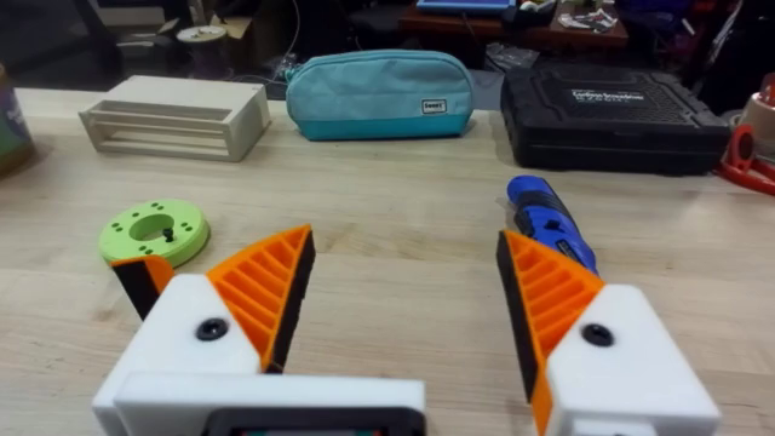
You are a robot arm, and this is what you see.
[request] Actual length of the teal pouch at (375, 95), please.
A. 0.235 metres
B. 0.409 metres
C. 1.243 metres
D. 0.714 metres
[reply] A
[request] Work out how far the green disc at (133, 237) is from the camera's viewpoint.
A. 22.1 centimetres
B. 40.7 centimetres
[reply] B
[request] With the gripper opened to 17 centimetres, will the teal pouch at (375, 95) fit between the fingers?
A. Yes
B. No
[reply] A
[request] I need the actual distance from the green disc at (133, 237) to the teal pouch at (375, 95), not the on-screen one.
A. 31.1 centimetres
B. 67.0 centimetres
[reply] A
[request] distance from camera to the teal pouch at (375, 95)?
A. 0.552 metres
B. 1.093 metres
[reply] A
